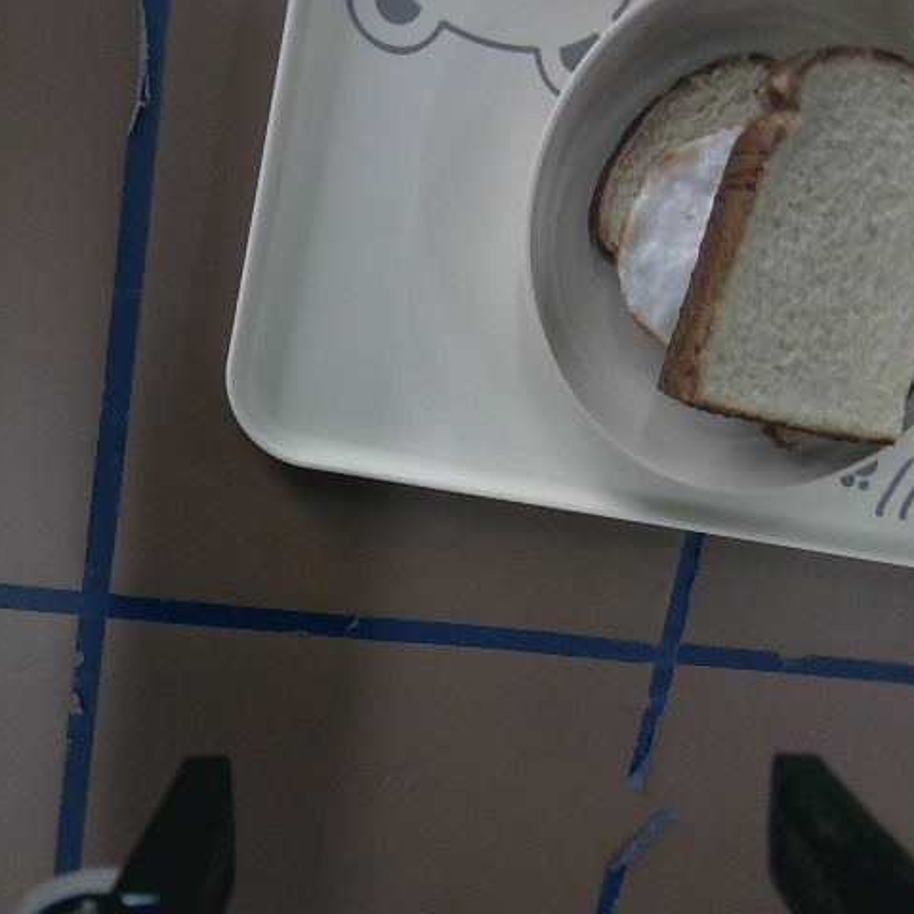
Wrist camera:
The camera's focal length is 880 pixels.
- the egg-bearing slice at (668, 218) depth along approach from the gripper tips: 0.178 metres
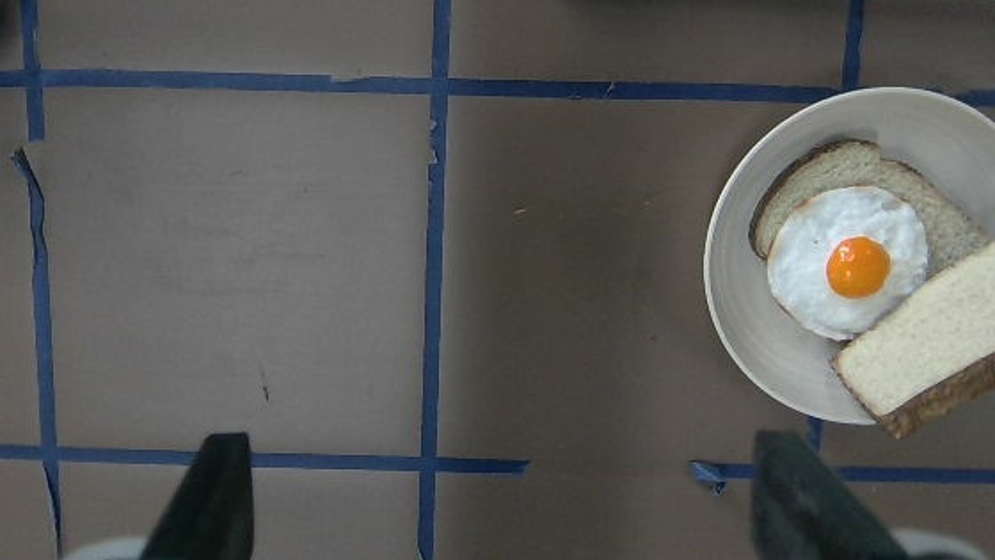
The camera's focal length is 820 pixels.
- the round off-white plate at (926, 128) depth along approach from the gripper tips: 0.322 metres
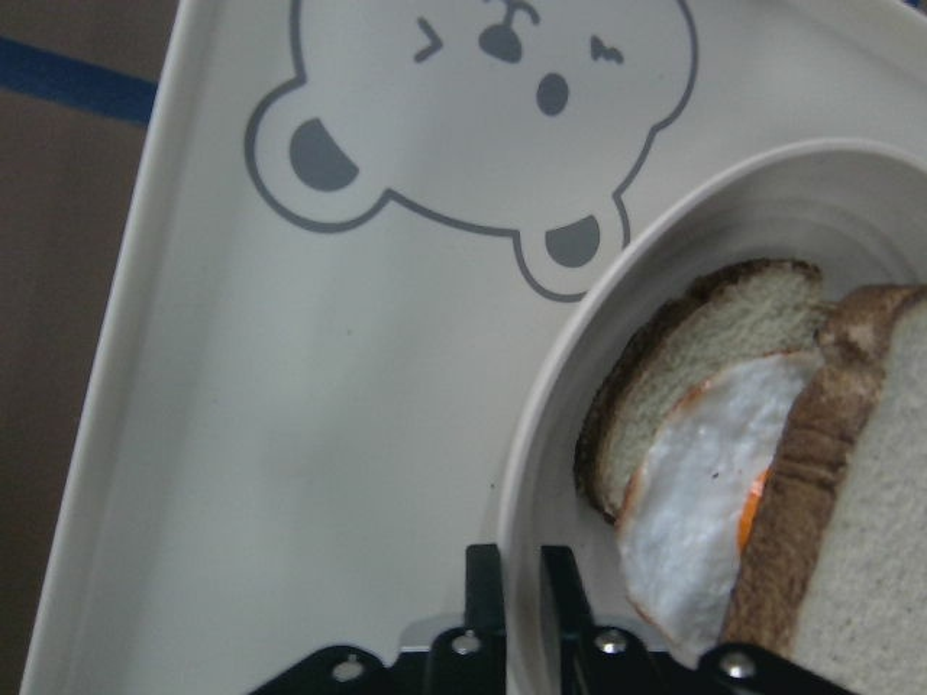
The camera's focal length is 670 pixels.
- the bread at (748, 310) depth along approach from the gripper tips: 0.022 metres
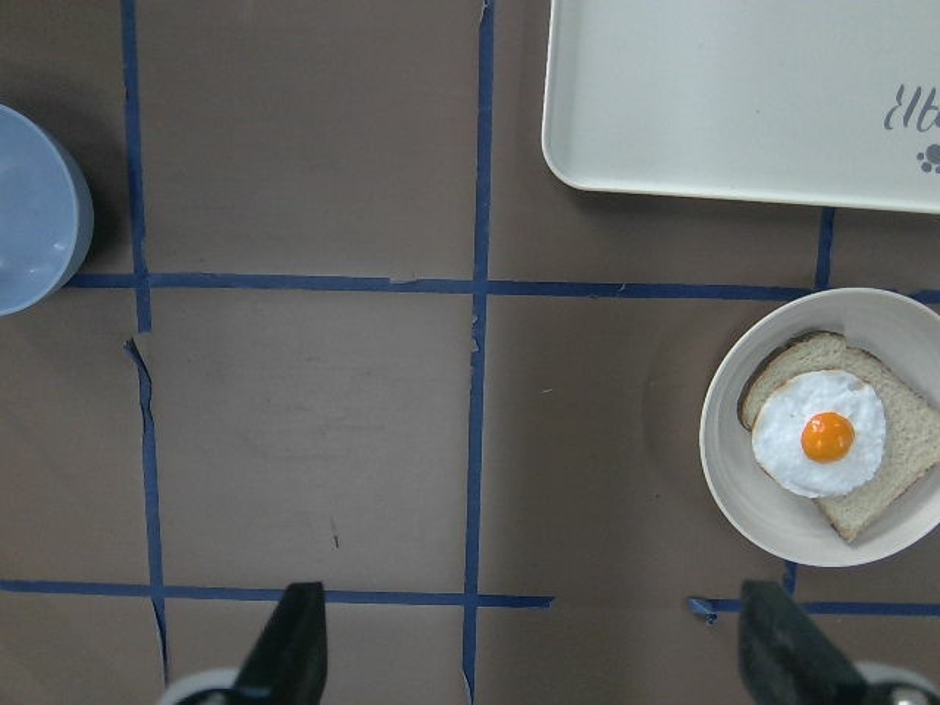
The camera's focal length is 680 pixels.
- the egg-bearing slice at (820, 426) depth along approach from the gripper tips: 0.304 metres
